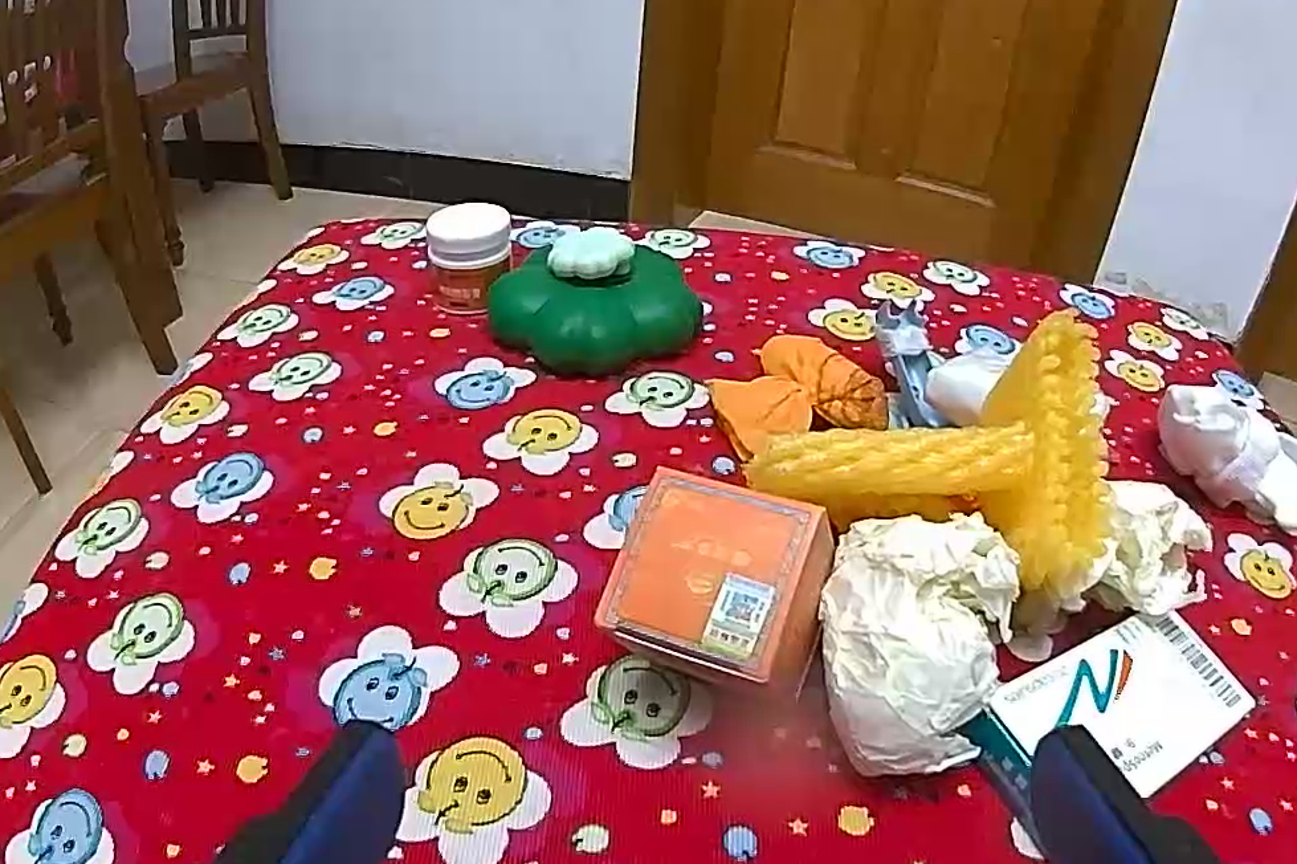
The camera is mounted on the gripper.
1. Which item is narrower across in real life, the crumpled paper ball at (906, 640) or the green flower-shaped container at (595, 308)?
The crumpled paper ball.
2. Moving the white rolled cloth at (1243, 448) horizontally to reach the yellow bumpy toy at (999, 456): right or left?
Left.
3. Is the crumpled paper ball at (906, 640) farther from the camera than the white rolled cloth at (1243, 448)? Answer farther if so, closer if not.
Closer.
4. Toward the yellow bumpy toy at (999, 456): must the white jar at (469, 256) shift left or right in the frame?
Right.
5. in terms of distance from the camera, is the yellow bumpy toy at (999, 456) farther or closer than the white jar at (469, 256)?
Closer.
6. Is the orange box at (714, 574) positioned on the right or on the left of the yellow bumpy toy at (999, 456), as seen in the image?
Left.
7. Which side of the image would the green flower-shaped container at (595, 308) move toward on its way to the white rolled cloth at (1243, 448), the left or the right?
Right.
